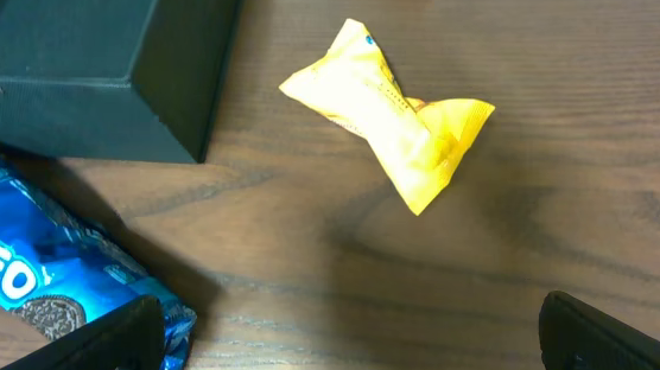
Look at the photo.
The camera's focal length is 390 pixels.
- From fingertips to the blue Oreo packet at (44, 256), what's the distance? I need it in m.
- roughly 0.150 metres
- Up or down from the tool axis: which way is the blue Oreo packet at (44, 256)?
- It's down.
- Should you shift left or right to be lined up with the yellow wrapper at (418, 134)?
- Right, that's it.
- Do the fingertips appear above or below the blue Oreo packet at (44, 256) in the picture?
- The fingertips appear below the blue Oreo packet at (44, 256) in the picture.
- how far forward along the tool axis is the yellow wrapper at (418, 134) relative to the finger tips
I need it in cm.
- Roughly 10.7 centimetres.
